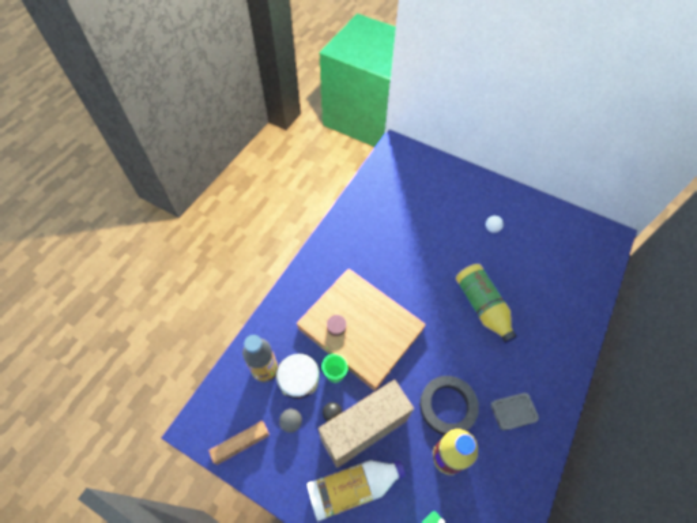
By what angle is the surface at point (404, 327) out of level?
Approximately 0 deg
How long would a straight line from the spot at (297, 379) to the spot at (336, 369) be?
Approximately 89 mm
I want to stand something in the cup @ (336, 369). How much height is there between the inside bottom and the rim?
Approximately 49 mm
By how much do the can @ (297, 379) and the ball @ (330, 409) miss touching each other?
Approximately 39 mm
